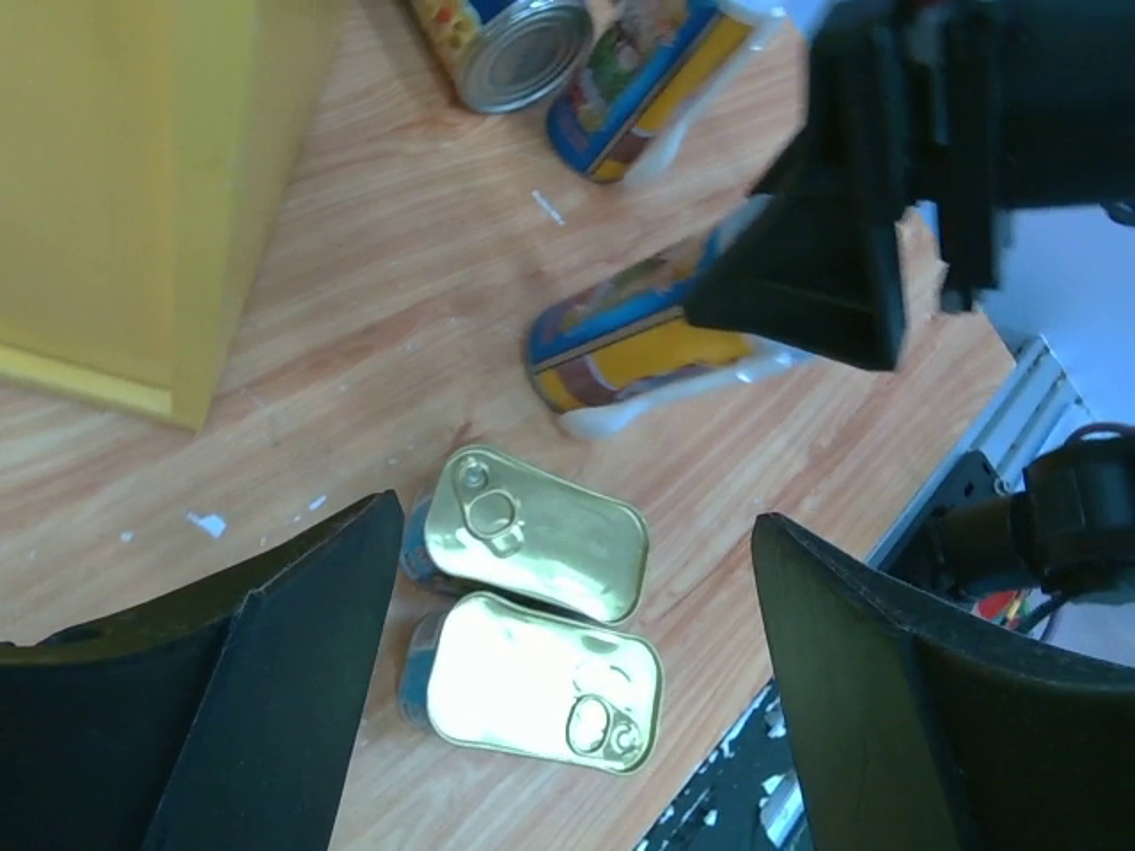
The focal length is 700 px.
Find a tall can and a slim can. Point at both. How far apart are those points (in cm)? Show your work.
Tall can: at (616, 350), depth ~ 30.2 cm
Slim can: at (509, 678), depth ~ 26.4 cm
Offset across the image ~ 13.6 cm
Depth offset = 30.2 - 26.4 = 3.8 cm
Distance = sqrt(offset across the image**2 + depth offset**2) = sqrt(13.6**2 + 3.8**2) = 14.1 cm
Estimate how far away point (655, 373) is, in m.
0.295
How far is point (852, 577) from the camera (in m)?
0.102
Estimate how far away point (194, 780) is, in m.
0.072
